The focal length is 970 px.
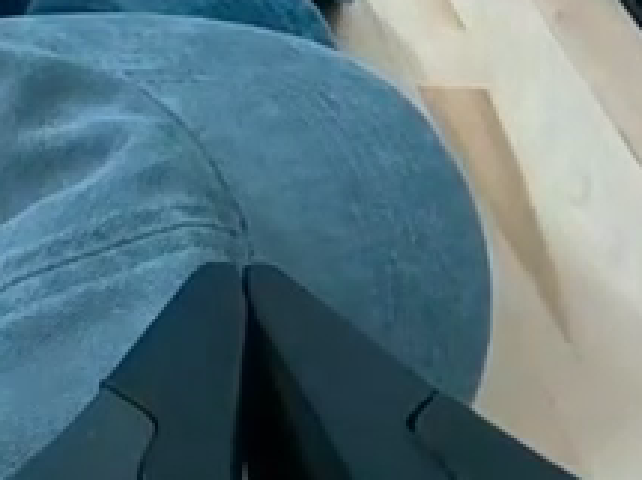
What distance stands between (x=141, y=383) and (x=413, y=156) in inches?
8.11

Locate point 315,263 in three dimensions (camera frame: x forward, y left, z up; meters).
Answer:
(0.242, 0.002, -0.006)

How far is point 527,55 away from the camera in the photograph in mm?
435

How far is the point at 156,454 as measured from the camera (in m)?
0.064

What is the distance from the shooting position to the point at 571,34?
456mm

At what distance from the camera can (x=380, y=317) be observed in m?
0.252

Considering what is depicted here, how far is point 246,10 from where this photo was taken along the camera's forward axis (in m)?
0.322

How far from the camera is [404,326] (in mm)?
256

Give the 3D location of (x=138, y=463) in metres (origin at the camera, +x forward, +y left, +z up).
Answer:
(0.063, 0.012, -0.014)

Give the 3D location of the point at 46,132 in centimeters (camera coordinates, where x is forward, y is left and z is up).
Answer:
(21.1, 6.2, 2.4)

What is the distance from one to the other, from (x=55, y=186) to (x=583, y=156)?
0.255m

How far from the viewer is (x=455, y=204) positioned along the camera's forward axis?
0.277m

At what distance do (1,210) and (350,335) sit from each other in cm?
13.3

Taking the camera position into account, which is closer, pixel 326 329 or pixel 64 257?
pixel 326 329

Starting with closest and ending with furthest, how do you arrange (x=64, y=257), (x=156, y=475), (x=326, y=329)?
(x=156, y=475) < (x=326, y=329) < (x=64, y=257)

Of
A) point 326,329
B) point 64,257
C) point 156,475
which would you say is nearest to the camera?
point 156,475

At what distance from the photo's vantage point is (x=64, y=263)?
187 millimetres

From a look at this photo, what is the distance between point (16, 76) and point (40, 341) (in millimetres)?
73

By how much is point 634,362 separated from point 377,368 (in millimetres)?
279

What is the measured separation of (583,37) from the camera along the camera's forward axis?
1.499 feet

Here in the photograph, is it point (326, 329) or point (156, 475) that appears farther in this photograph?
point (326, 329)

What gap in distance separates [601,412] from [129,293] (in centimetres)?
18.9
